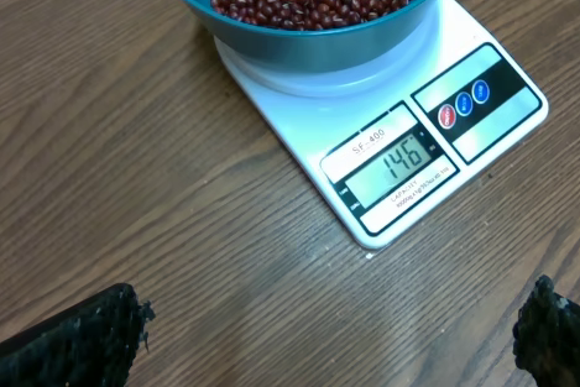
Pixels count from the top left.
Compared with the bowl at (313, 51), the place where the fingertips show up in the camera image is lower.
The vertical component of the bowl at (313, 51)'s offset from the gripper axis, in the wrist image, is 38 millimeters up.
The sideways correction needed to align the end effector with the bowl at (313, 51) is 11 millimeters left.
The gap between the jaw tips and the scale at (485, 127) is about 187 millimeters.
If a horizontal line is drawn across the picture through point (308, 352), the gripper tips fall above it.
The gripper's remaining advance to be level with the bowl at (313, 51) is 120 millimeters.
